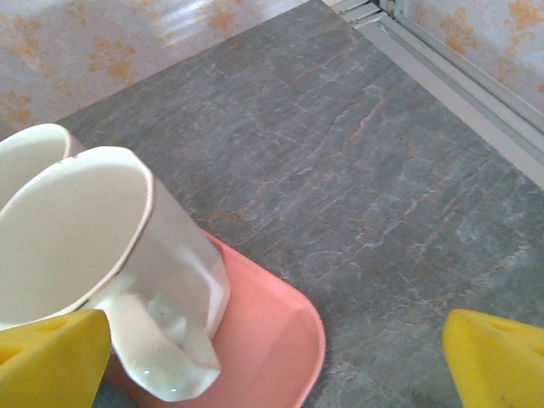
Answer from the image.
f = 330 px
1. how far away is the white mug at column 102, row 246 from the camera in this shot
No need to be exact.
19 cm
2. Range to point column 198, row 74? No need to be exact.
39 cm
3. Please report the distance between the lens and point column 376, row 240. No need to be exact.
21 cm
